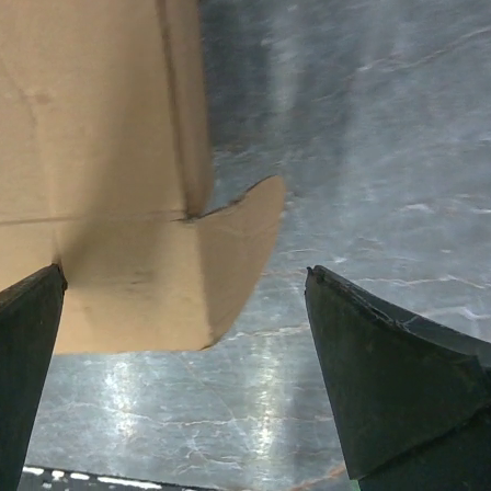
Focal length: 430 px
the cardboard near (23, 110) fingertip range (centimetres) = 7.4
